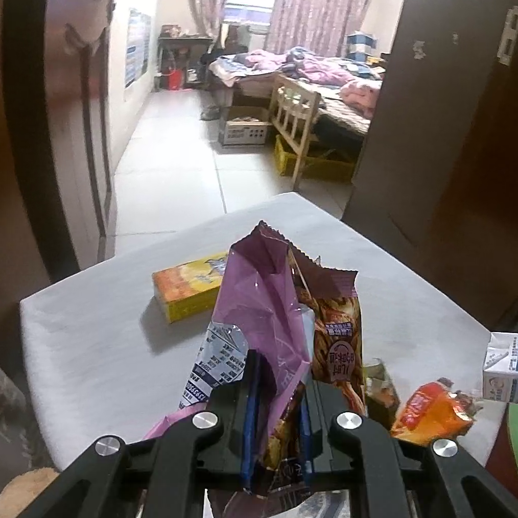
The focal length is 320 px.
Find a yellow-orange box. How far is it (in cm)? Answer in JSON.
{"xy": [190, 292], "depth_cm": 33.7}
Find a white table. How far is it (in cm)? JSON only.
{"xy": [88, 338], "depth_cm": 30.1}
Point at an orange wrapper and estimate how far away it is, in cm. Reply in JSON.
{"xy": [430, 410], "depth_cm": 22.4}
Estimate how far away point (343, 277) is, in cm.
13.6
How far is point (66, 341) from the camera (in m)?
0.292
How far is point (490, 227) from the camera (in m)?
0.460
